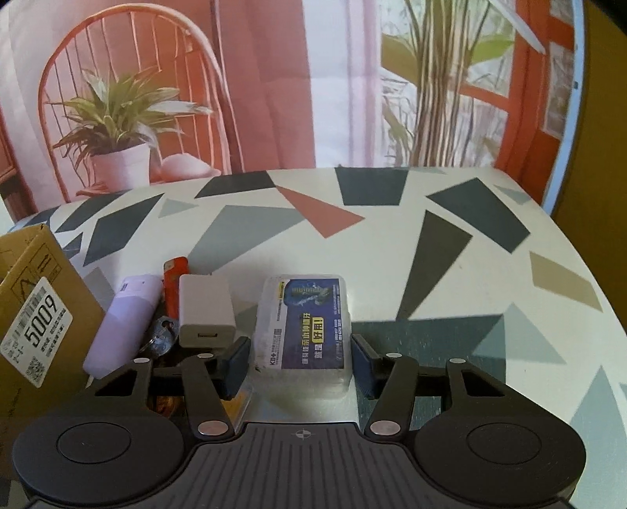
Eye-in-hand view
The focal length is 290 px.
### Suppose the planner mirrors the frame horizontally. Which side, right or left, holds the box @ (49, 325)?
right

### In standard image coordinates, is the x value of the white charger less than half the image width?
yes

